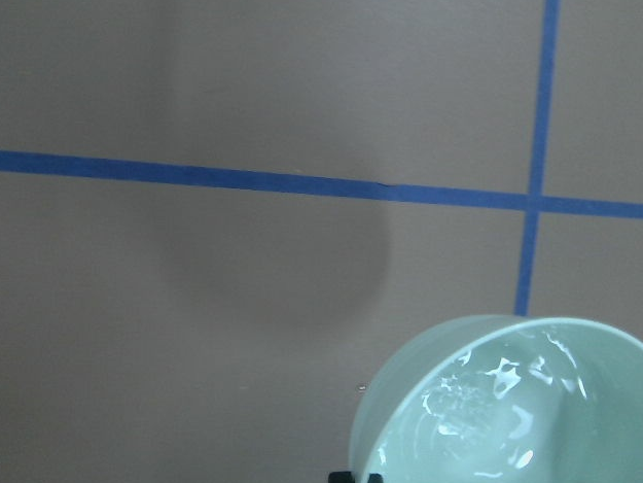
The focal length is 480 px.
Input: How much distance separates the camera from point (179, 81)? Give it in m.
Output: 0.251 m or so.
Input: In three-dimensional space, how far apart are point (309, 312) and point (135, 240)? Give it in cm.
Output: Looks like 10.6 cm.
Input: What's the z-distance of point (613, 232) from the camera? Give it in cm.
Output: 31.8 cm.
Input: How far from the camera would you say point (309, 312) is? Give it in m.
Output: Somewhere near 0.284 m.
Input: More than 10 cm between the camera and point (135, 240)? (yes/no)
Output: Yes.
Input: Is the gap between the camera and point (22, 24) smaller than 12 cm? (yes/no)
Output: No.
